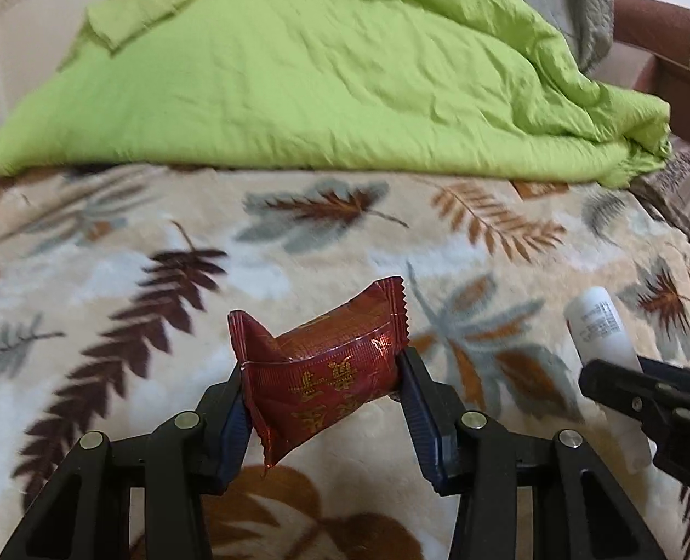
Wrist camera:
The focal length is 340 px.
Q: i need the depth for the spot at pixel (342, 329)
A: The spot at pixel (342, 329) sits 4.2 inches from the camera.
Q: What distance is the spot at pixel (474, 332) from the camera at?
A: Measured from the camera, the spot at pixel (474, 332) is 8.2 inches away.
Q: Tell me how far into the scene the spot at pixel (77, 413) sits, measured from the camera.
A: The spot at pixel (77, 413) sits 5.1 inches from the camera.
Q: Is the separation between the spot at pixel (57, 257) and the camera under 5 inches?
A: No
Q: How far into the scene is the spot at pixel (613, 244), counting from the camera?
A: The range from the camera to the spot at pixel (613, 244) is 12.1 inches.
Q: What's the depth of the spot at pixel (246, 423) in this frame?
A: From where the picture was taken, the spot at pixel (246, 423) is about 3.6 inches away.
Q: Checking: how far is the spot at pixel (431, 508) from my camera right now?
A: The photo places the spot at pixel (431, 508) at a depth of 4.8 inches.
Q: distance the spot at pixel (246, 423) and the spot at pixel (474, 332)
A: The spot at pixel (246, 423) and the spot at pixel (474, 332) sit about 6.5 inches from each other.
